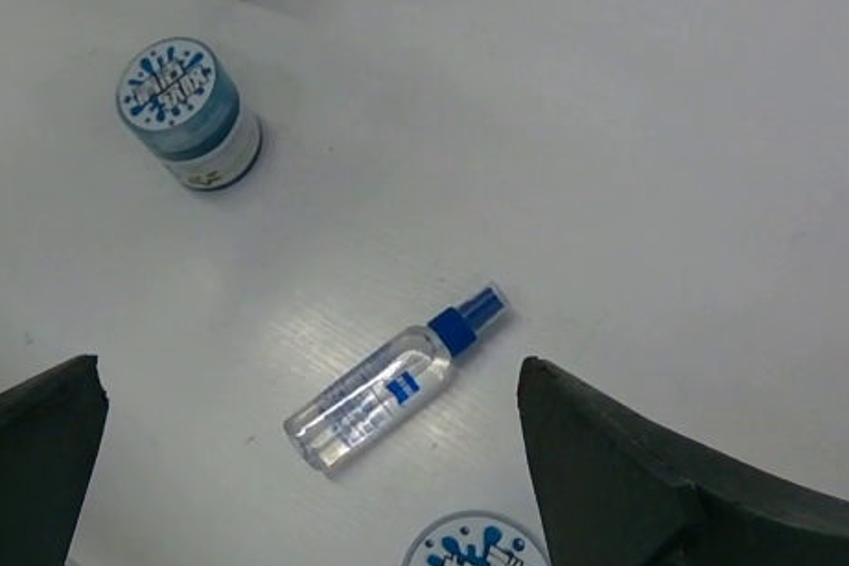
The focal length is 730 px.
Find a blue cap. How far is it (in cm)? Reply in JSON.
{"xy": [457, 325], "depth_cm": 36.2}
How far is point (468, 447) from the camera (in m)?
0.363
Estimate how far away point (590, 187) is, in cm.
39.2
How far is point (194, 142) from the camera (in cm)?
40.1
